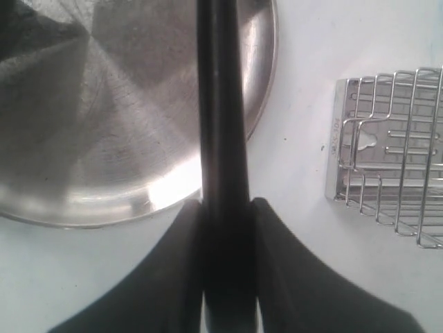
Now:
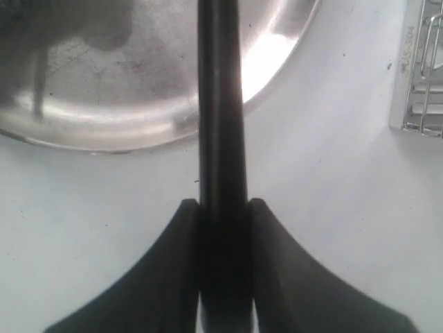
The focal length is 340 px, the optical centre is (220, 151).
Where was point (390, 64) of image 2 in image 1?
[323, 146]
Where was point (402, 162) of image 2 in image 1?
[338, 224]
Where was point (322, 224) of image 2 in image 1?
hidden
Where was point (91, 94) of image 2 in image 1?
[78, 177]
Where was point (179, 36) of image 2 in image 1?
[154, 129]
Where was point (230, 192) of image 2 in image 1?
moved
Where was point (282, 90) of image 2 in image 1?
hidden
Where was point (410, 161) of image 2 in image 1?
[344, 223]
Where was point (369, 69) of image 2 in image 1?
[306, 150]
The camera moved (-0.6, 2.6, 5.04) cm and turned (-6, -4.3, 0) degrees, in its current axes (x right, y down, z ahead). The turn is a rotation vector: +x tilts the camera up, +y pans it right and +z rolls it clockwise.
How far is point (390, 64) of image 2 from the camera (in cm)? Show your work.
Match in image 1: (323, 146)
Lens distortion: small
With the camera's turn undone = (323, 146) rotated by (6, 4.3, 0) degrees = (352, 110)
Disparity in y = 110 − 64 = 46 px
Pixels from centre = 110 − 151 = -41 px
Depth = (focal length × move down − pixels from centre × move ahead) ÷ disparity = (340 × 2.6 − (-41) × 5.04) ÷ 46 = (884 − (-206.64)) ÷ 46 = 1090.64 ÷ 46 = 23.7 cm
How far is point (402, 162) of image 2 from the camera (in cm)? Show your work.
Match in image 1: (338, 224)
Lens distortion: small
With the camera's turn undone = (338, 224) rotated by (6, 4.3, 0) degrees = (365, 189)
Disparity in x = 365 − 402 = -37 px
Pixels from centre = 365 − 220 = 145 px
Depth = (focal length × move right − pixels from centre × move ahead) ÷ disparity = (340 × (-0.6) − 145 × 5.04) ÷ (-37) = (-204 − 730.8) ÷ (-37) = -934.8 ÷ (-37) = 25.3 cm
